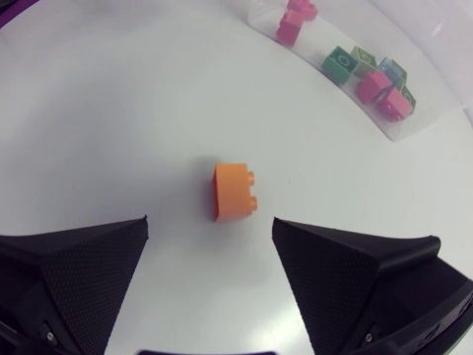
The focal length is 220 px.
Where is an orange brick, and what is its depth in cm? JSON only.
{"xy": [234, 178], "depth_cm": 13.1}
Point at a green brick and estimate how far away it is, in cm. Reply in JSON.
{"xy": [338, 64], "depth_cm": 18.3}
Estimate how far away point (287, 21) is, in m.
0.19
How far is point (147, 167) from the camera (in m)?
0.16
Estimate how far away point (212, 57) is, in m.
0.20
